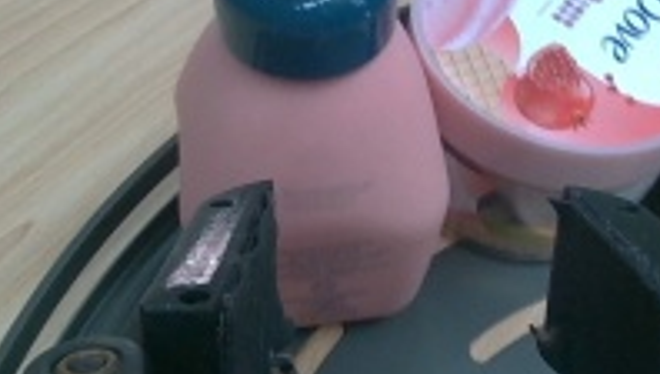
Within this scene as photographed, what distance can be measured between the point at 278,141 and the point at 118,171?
13.0 cm

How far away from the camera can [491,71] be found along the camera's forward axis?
205mm

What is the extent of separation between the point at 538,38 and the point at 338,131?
85mm

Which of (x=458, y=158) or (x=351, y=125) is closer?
(x=351, y=125)

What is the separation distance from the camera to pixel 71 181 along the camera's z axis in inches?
10.59

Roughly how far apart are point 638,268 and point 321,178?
0.092 meters

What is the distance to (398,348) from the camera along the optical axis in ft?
0.771

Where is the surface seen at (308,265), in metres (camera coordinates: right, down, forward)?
(-0.005, 0.021, 0.188)

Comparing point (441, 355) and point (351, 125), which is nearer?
point (351, 125)

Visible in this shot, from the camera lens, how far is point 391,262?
0.193 metres

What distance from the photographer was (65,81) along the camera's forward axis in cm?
29.3

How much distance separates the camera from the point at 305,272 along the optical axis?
0.191 metres

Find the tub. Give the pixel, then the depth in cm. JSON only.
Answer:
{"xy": [568, 28], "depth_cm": 21.3}

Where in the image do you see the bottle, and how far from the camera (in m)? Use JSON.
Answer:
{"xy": [311, 155], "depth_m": 0.161}

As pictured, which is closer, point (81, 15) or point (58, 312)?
point (58, 312)

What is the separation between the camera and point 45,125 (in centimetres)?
28.2

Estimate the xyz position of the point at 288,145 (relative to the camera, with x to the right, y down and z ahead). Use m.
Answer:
(-0.009, -0.009, 0.160)

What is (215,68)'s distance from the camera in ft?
0.531
